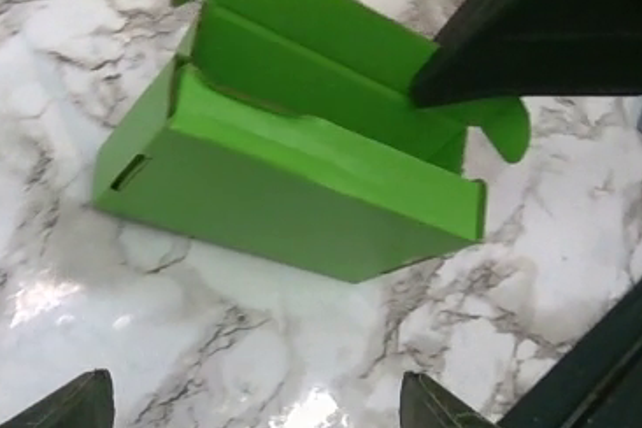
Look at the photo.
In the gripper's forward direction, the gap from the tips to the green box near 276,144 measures 0.096 meters.
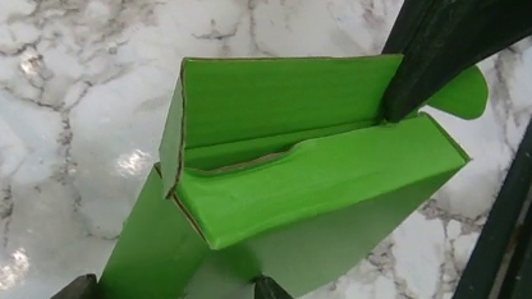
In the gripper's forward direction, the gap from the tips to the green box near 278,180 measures 0.008 meters.
